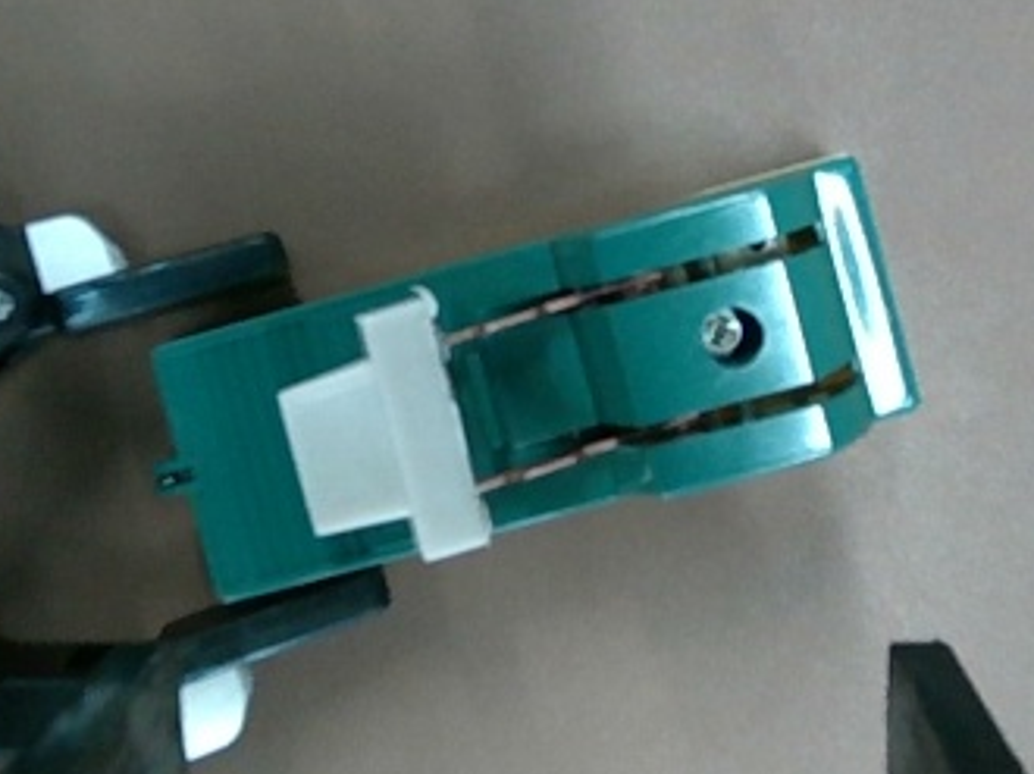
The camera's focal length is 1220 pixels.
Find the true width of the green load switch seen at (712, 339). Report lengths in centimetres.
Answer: 4.2 cm
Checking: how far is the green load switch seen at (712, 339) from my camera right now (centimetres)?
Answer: About 18.5 cm from the camera.
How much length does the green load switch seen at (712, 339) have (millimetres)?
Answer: Approximately 121 mm.
